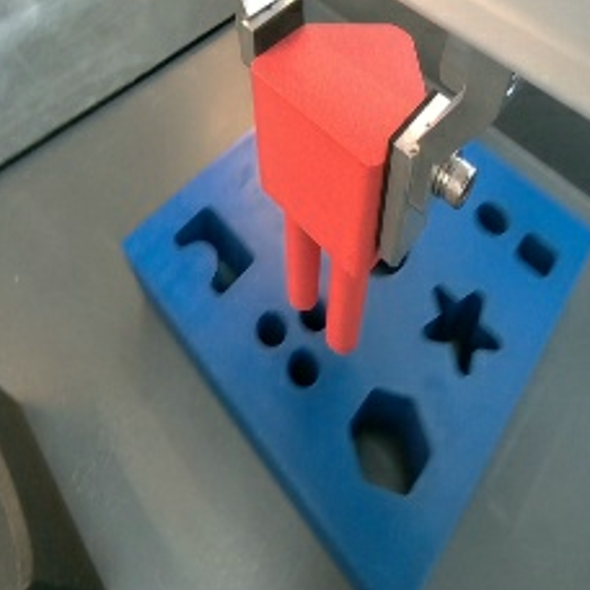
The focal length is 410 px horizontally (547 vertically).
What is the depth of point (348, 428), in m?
0.21
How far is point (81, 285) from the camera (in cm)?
30.3
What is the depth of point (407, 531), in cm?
19.0
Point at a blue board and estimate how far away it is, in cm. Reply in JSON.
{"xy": [384, 446], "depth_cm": 25.6}
